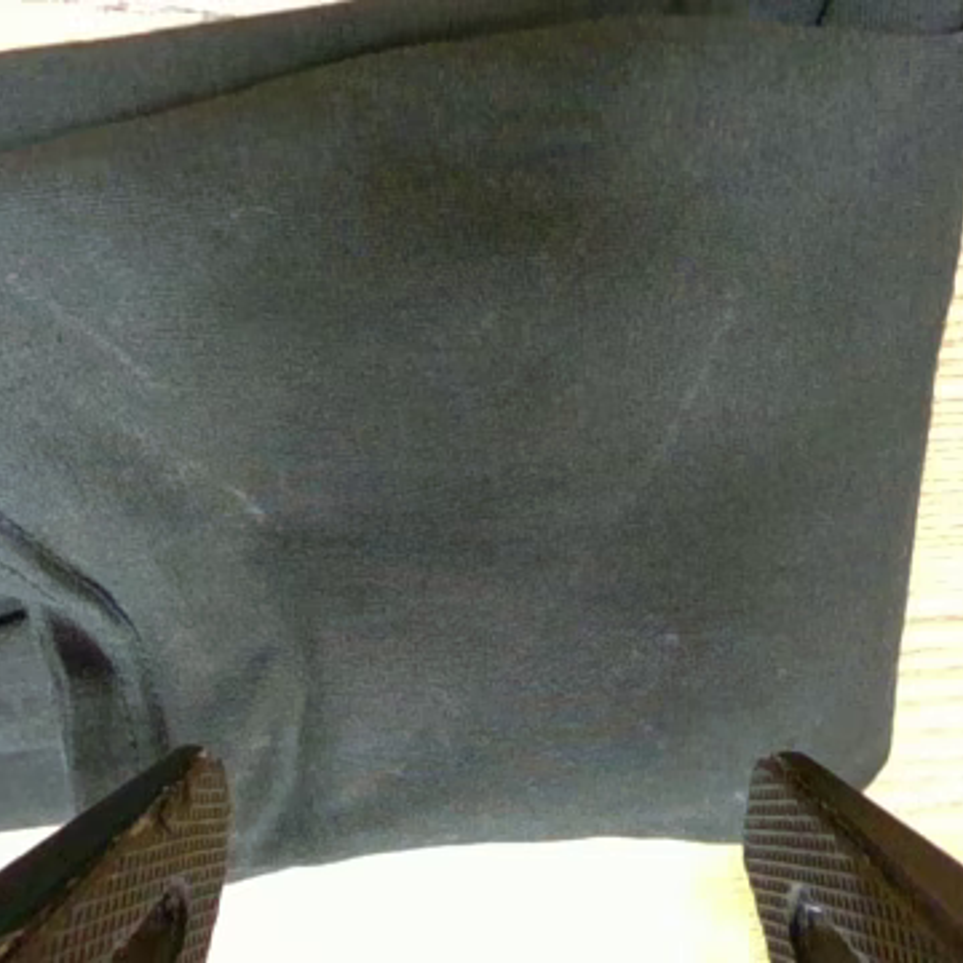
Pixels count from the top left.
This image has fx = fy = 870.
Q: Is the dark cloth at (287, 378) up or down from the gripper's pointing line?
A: Up.
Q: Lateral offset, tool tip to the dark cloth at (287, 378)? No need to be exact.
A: Left by 4 cm.
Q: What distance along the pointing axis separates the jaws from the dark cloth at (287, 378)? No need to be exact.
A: 8 cm.
